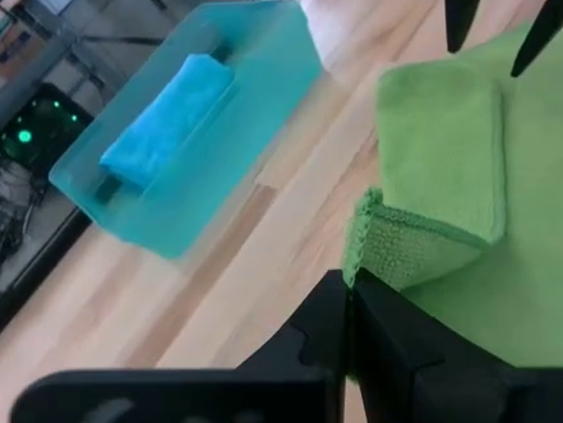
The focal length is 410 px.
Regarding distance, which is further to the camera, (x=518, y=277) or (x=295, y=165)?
(x=295, y=165)

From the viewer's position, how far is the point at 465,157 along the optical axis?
261 mm

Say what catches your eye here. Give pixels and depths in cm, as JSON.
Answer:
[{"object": "lime-green towel", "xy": [558, 211], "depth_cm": 21.5}]

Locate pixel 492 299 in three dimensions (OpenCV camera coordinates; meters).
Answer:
(0.111, 0.046, 0.209)

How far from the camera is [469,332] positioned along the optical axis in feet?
0.678

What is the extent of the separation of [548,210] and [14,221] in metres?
3.103

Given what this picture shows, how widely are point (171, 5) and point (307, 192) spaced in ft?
11.388

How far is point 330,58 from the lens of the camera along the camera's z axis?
1.354 feet

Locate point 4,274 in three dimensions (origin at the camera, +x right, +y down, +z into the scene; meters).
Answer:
(-1.562, 0.354, 2.411)

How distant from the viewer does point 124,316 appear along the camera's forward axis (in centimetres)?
36.0

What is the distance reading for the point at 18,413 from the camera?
3.7 centimetres

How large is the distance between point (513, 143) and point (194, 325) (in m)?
0.254

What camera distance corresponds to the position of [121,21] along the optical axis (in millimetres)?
3680

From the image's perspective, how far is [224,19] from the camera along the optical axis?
464mm

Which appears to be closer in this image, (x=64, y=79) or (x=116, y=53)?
(x=64, y=79)

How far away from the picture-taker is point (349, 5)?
17.70 inches

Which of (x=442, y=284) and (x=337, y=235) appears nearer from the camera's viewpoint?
(x=442, y=284)

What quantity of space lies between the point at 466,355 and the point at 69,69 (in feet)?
10.461
